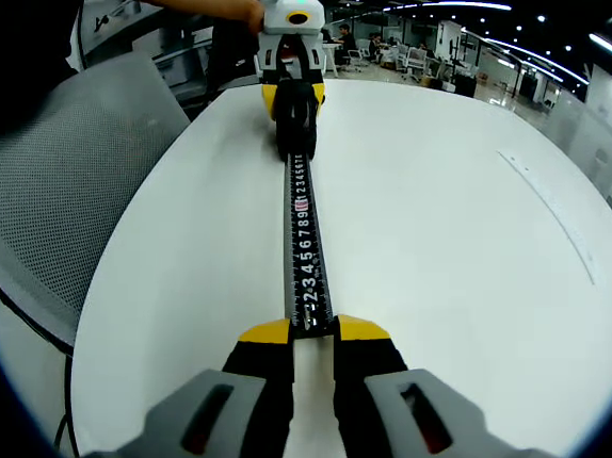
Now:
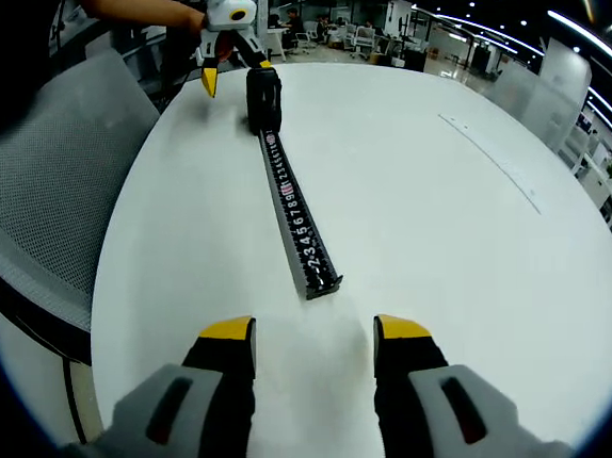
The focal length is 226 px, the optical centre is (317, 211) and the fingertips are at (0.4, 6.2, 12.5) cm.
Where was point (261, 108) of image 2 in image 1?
[291, 126]
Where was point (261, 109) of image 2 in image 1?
[290, 128]
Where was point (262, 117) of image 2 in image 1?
[291, 139]
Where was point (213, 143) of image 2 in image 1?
[238, 159]
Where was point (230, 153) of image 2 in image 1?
[254, 172]
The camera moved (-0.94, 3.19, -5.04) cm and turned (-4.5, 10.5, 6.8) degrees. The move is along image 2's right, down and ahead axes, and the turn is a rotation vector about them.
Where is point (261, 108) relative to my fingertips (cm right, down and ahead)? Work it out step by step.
Same point in image 1: (291, 126)
Lens distortion: too large to triangulate
Depth ≈ 26.5 cm
Right of the camera ≈ -7.2 cm
Down from the camera ≈ -13.5 cm
Offset = (right, down, depth) - fingertips = (-7.2, -13.5, 26.5) - (0.4, 6.2, 12.5) = (-7.6, -19.7, 14.0) cm
Is that point where the fingertips would close? no
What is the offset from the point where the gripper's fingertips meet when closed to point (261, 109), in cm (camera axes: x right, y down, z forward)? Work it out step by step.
Same point in image 1: (290, 128)
Lens distortion: too large to triangulate
Depth ≈ 26.6 cm
Right of the camera ≈ -7.2 cm
Down from the camera ≈ -13.4 cm
Offset = (right, down, depth) - fingertips = (-7.2, -13.4, 26.6) - (0.4, 6.2, 12.5) = (-7.6, -19.6, 14.1) cm
Is that point where the fingertips would close? no
